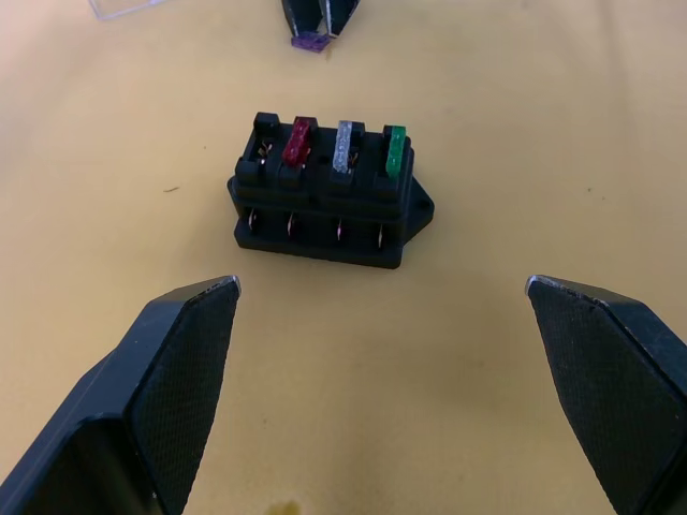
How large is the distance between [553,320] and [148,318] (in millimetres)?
81

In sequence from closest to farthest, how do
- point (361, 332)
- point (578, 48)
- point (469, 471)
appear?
point (469, 471), point (361, 332), point (578, 48)

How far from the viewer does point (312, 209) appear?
14.9 centimetres

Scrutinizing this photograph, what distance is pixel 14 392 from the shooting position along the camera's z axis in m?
0.142

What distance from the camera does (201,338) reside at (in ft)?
0.257

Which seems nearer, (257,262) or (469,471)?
(469,471)

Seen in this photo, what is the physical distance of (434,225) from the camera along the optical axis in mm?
167

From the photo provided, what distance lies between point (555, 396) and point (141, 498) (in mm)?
105

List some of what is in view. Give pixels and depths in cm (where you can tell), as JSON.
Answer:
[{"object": "grey fuse", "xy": [344, 146], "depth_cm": 14.3}, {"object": "green fuse", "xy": [395, 150], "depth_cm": 14.0}, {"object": "clear cover", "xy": [131, 8]}, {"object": "red fuse", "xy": [295, 142], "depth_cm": 14.6}]

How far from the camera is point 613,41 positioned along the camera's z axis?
0.707 ft

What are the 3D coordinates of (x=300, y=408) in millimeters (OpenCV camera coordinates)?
(-15, 48, 132)

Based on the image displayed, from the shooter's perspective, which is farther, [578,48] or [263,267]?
[578,48]

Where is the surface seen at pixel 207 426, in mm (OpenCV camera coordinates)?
(-27, 34, 82)

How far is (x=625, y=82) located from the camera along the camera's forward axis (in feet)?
0.656

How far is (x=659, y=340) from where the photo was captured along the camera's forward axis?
2.62 inches

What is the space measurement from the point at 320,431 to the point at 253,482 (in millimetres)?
24

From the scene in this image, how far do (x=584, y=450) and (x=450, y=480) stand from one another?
5.0 cm

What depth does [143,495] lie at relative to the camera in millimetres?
61
